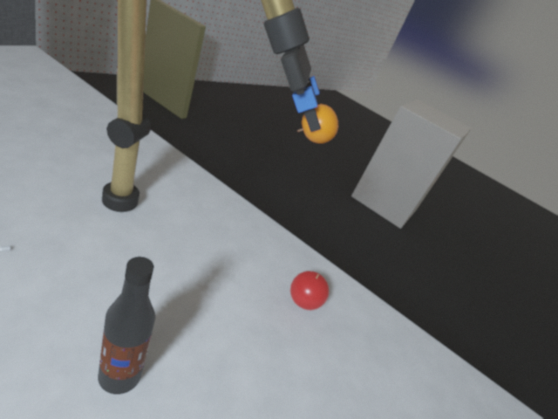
[request] Along the viewing direction, how far away is the bottle @ (127, 330) (millimeters)? Don't use digits.
[reply] four hundred sixty-eight millimetres
[request] how far away is pixel (191, 382) from the camera in this shot
[millimeters] Don't use digits.
[reply] five hundred ninety-six millimetres
[request] Tell me how far into the scene pixel (95, 328) sits, measured from the camera. [millimeters] Don't use digits.
[reply] six hundred thirteen millimetres
[request] Guess how far pixel (316, 294) is from the lens. [millimeters] Don't use digits.
[reply] seven hundred forty-seven millimetres
[request] Would pixel (41, 250) be more than 950 millimetres from the camera in this shot? (yes/no)
[reply] no
[request] the depth at pixel (121, 296) (millimeters)? Don't use digits.
[reply] four hundred sixty millimetres
